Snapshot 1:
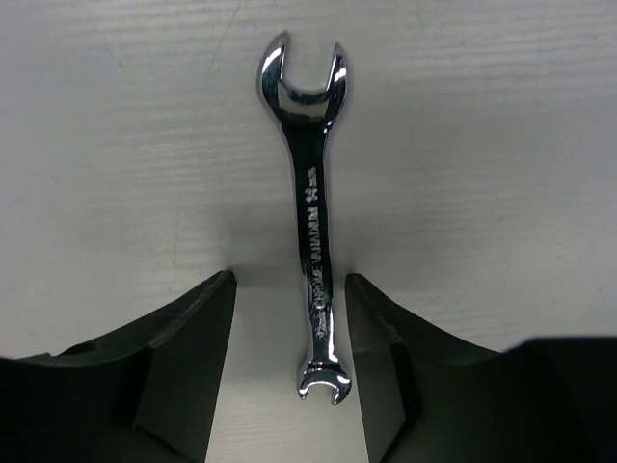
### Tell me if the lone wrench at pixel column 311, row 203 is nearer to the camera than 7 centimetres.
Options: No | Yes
No

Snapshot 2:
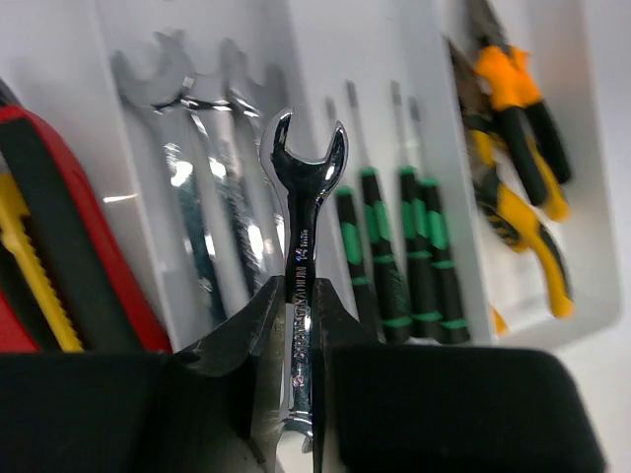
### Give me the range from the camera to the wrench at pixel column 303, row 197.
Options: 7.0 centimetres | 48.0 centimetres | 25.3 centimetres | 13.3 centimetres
13.3 centimetres

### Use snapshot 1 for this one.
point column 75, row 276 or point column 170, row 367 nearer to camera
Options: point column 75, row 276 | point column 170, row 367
point column 170, row 367

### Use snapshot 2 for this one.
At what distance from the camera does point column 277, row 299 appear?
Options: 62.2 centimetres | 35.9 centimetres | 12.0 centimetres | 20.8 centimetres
12.0 centimetres

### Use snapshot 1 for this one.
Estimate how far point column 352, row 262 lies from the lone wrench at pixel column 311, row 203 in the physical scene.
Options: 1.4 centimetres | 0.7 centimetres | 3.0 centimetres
3.0 centimetres

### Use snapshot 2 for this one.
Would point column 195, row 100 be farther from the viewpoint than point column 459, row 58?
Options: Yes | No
No

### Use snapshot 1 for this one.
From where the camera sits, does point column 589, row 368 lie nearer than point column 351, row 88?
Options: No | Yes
Yes

